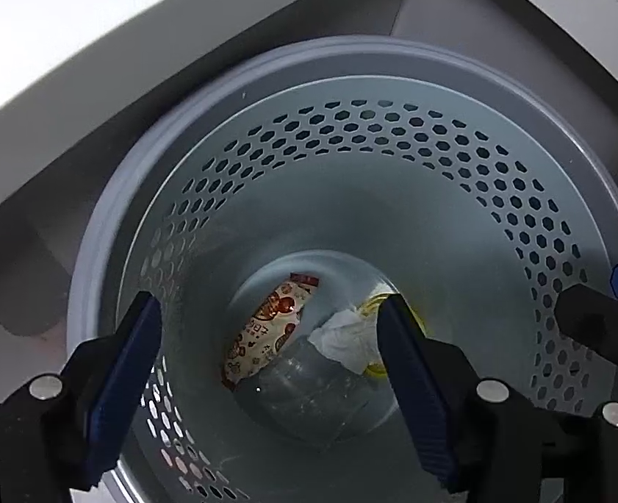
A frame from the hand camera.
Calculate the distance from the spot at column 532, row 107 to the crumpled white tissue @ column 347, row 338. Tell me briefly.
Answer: Approximately 248 mm.
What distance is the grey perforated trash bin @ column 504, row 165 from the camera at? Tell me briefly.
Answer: Around 238 mm.
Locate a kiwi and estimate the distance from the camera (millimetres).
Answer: I'd need a view that shows the kiwi, and this one doesn't.
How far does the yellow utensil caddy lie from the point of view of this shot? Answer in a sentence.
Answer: I can't spot any yellow utensil caddy.
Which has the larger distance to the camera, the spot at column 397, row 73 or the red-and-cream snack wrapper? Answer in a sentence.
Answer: I'd go with the red-and-cream snack wrapper.
